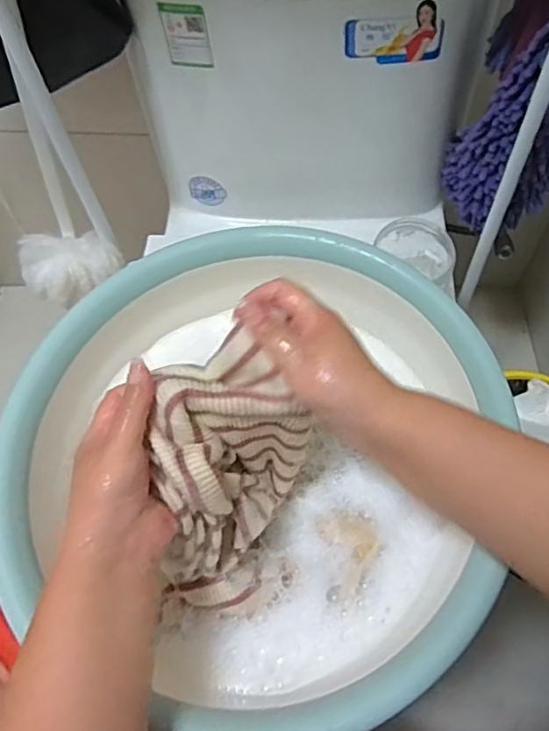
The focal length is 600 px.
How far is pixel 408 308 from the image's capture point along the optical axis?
508mm

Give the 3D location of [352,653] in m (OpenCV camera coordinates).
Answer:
(0.059, 0.205, 0.458)

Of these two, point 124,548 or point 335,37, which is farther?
point 335,37

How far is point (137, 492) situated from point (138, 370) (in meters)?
0.074

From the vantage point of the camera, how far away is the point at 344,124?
652 mm

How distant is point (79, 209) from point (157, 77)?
171 mm

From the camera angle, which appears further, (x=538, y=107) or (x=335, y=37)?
(x=335, y=37)

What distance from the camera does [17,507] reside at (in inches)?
17.90

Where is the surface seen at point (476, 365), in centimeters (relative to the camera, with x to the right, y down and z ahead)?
(16.3, 0.0, 46.9)

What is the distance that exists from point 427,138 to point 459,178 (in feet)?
0.197

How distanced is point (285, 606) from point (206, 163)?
0.505 meters

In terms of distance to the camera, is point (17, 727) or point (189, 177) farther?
point (189, 177)

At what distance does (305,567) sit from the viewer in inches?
19.27

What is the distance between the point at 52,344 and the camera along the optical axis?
1.625 feet

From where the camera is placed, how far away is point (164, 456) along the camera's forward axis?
0.399 meters

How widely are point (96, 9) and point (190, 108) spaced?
14.7 cm

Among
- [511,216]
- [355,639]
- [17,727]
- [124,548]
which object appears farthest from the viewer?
[511,216]

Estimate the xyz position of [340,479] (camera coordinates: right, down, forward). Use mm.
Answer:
(59, 95, 526)

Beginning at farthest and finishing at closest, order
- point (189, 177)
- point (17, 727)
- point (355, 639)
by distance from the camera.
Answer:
point (189, 177) > point (355, 639) > point (17, 727)

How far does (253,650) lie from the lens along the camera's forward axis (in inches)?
18.17

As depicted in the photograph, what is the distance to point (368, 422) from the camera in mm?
365

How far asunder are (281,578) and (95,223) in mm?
442

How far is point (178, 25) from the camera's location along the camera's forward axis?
56.7cm
